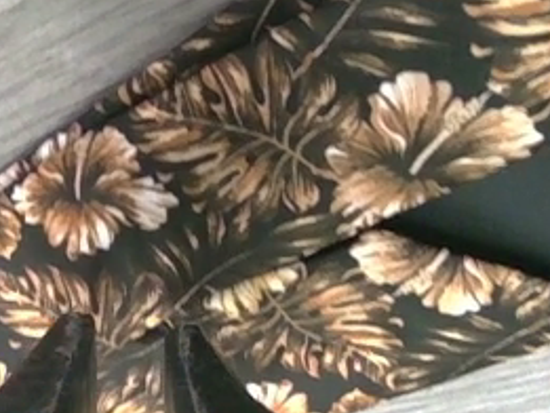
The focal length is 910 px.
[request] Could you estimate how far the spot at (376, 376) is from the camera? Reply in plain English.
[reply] The camera is separated from the spot at (376, 376) by 16.4 cm.
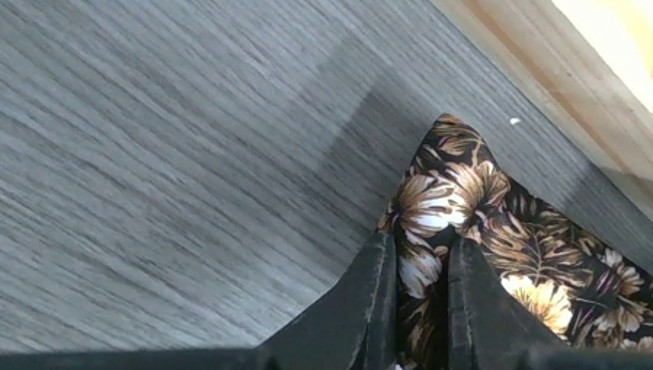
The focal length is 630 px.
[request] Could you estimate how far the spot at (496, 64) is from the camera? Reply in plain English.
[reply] The camera is separated from the spot at (496, 64) by 18.4 cm.
